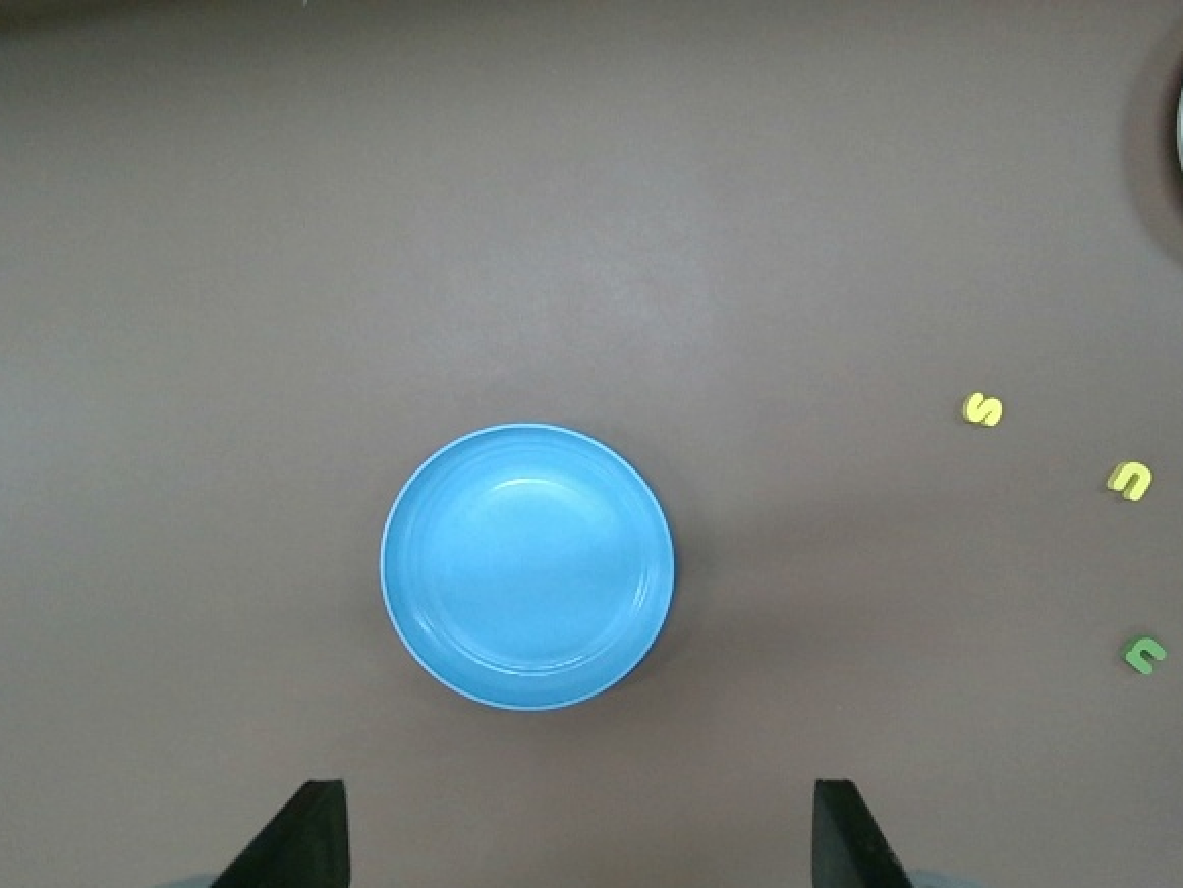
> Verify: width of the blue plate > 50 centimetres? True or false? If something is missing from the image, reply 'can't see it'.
false
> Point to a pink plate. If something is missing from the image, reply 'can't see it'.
can't see it
